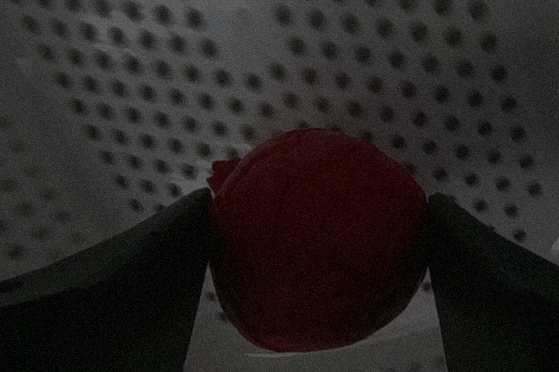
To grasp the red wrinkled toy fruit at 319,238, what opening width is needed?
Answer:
59 mm
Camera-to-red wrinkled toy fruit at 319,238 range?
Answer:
120 mm
